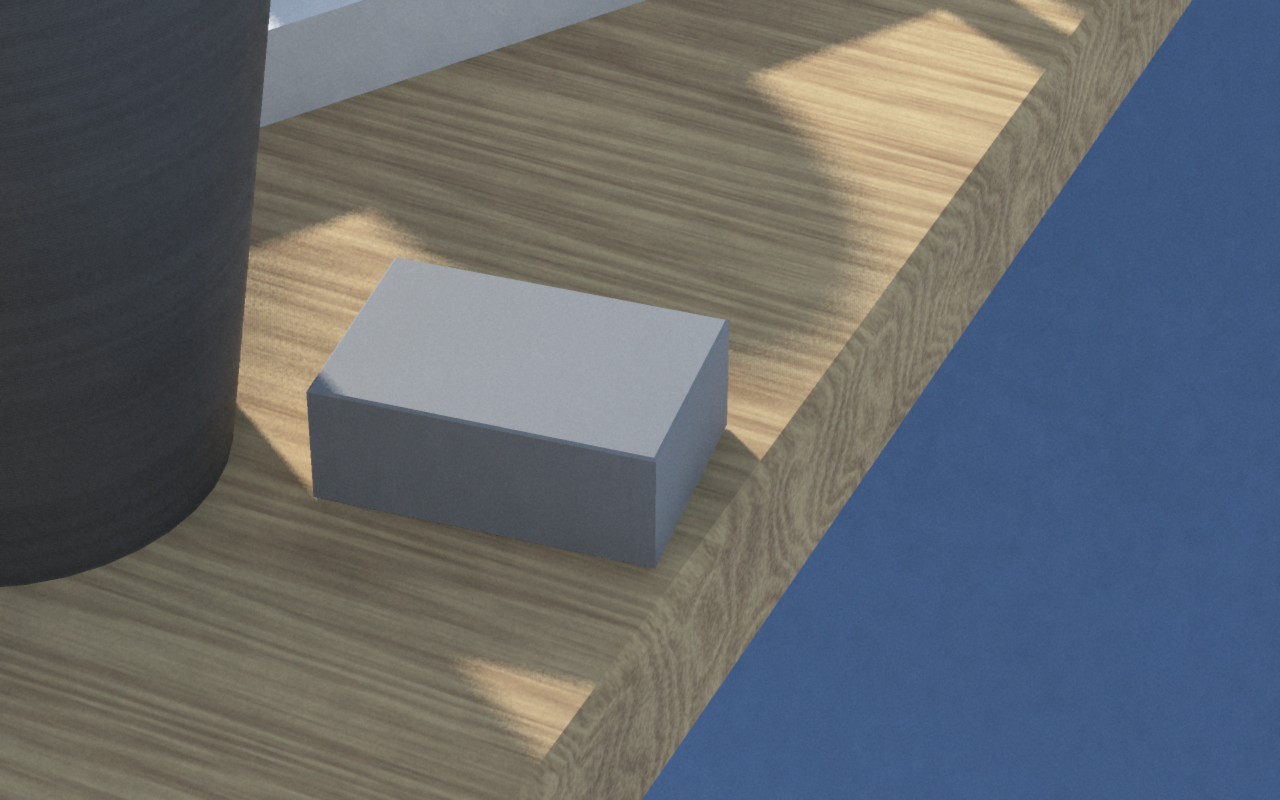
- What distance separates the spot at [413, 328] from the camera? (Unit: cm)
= 49.3
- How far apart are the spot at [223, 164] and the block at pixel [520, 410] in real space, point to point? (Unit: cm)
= 5.4
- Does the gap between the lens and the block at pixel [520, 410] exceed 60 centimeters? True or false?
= false
